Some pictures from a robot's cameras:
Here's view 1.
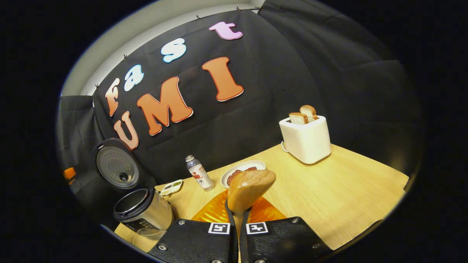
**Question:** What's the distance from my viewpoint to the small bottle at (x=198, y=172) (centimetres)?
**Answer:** 46.1 cm

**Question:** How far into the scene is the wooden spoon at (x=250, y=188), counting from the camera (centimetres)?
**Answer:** 8.0 cm

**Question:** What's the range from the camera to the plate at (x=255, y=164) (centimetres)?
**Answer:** 51.7 cm

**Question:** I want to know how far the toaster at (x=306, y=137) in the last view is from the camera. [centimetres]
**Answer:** 32.8 cm

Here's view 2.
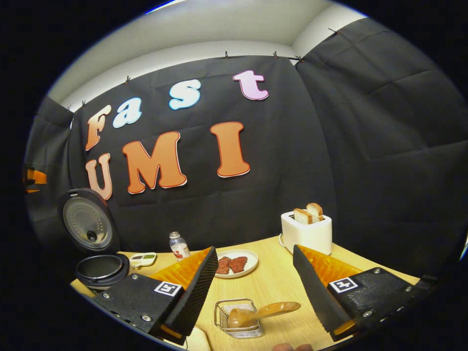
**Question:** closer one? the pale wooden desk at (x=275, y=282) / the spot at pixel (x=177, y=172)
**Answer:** the pale wooden desk at (x=275, y=282)

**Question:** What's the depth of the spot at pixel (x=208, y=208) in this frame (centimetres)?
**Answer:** 75.3 cm

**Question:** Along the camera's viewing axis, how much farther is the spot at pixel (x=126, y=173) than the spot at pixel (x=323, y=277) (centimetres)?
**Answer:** 64.8 cm

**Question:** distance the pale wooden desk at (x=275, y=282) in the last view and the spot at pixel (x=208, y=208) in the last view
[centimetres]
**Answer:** 50.7 cm

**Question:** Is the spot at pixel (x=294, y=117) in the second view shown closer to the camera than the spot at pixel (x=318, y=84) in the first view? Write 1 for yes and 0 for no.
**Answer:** 0

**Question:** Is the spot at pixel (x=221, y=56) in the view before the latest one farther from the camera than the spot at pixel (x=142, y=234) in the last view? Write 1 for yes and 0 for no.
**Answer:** 0

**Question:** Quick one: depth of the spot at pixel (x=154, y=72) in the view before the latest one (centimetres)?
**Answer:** 61.9 cm

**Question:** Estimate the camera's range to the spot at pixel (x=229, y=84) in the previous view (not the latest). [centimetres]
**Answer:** 65.8 cm

